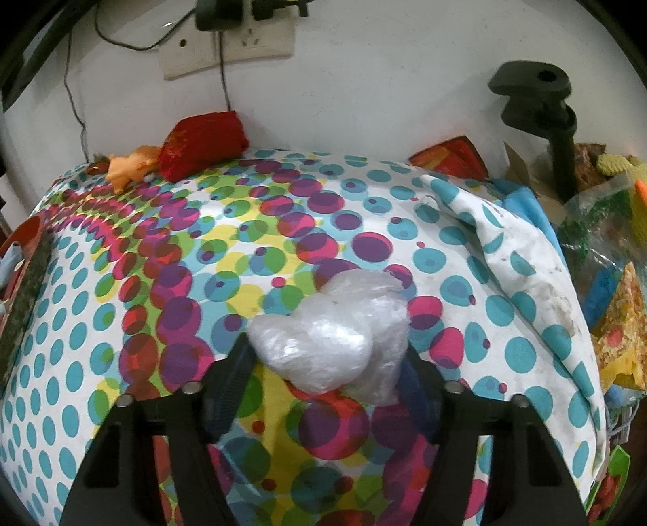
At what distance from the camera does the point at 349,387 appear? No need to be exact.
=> Around 10 centimeters.
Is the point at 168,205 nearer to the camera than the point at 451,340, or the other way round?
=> The point at 451,340.
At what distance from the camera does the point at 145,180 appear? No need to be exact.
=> Around 23 centimeters.
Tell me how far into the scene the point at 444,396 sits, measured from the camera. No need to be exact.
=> Around 7 centimeters.
